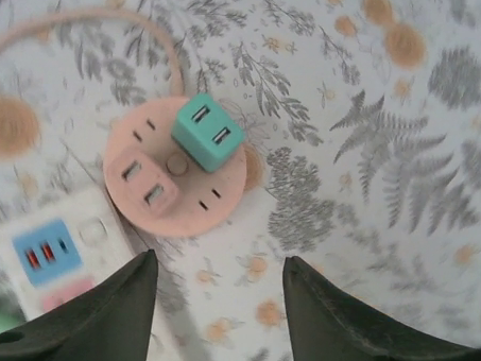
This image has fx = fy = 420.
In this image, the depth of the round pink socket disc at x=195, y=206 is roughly 29.2 centimetres.
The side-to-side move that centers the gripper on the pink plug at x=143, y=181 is 4.4 centimetres left.
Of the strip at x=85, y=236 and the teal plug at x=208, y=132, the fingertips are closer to the teal plug.
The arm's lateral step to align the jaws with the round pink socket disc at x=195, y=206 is 1.8 centimetres left.
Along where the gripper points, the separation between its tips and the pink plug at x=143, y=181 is 8.4 centimetres.
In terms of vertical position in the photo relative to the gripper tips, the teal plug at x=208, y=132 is further up.
